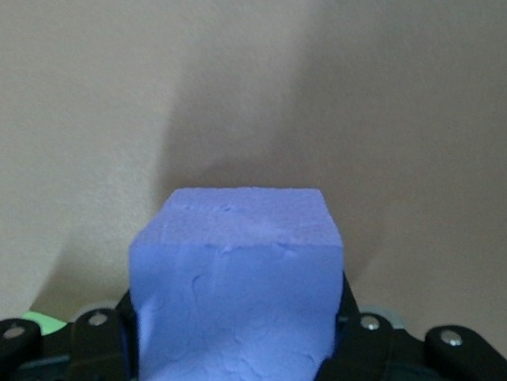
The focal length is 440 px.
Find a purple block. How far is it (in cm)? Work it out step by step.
Position in the image: (237, 268)
Edges: (131, 291), (340, 291)
Apparent span = 340 - 131 = 209 px
Real span ≈ 5.8 cm
Distance from the camera = focal length × real span / apparent span = 440 × 5.8 / 209 = 12.2 cm
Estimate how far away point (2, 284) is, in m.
0.18
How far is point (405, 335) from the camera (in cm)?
11.7
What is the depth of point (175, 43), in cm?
17.2
